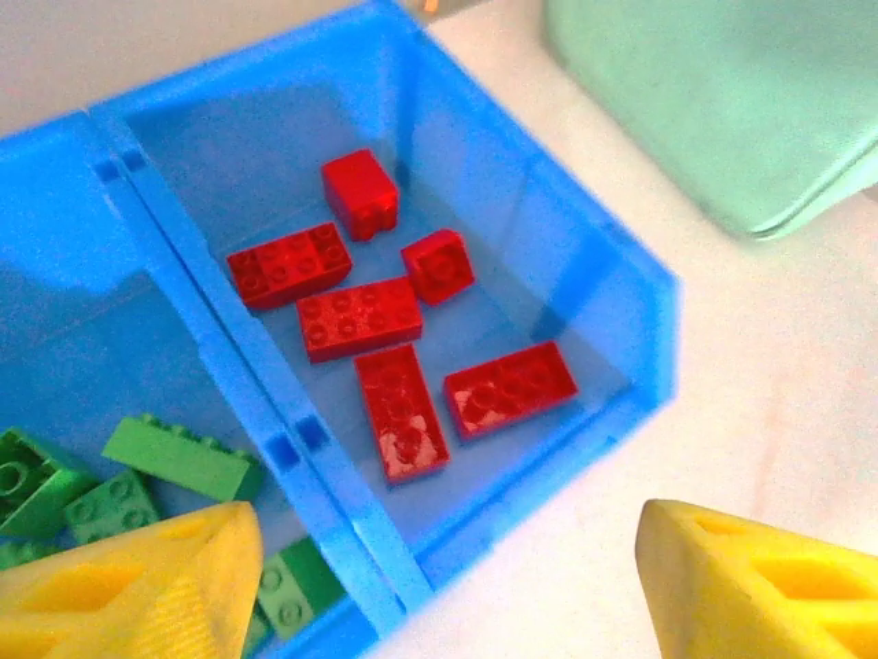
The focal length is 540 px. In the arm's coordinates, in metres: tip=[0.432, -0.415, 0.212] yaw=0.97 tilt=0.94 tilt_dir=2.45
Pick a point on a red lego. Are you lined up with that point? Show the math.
Red lego: pixel (409, 440)
Where the gripper would land, going straight down: (416, 570)
Gap right in the image ≈ -0.001 m
Gap up in the image ≈ 0.062 m
Image right, in the arm's axes = (cos(yaw), sin(yaw)) = (cos(0.97), sin(0.97)) = (0.565, 0.825)
Image up, in the arm's axes = (-sin(yaw), cos(yaw)) = (-0.825, 0.565)
Move = gap right × image right + gap up × image up = -0.001 × (0.565, 0.825) + 0.062 × (-0.825, 0.565) = (-0.052, 0.034) m
Goal = tip + move = (0.432, -0.415) + (-0.052, 0.034) = (0.380, -0.381) m
Length of the move = √((-0.052)² + 0.034²) = 0.062 m
Lined up (within 0.02 m)? 0.062 ≥ 0.02, so no
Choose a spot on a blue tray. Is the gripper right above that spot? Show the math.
Blue tray: pixel (221, 144)
Where the gripper would land, going straight down: (416, 570)
Gap right in the image ≈ -0.098 m
Gap up in the image ≈ 0.189 m
Image right, in the arm's axes = (cos(yaw), sin(yaw)) = (cos(0.97), sin(0.97)) = (0.565, 0.825)
Image up, in the arm's axes = (-sin(yaw), cos(yaw)) = (-0.825, 0.565)
Move = gap right × image right + gap up × image up = -0.098 × (0.565, 0.825) + 0.189 × (-0.825, 0.565) = (-0.211, 0.026) m
Goal = tip + move = (0.432, -0.415) + (-0.211, 0.026) = (0.221, -0.389) m
Length of the move = √((-0.211)² + 0.026²) = 0.213 m
Lined up (within 0.02 m)? 0.213 ≥ 0.02, so no
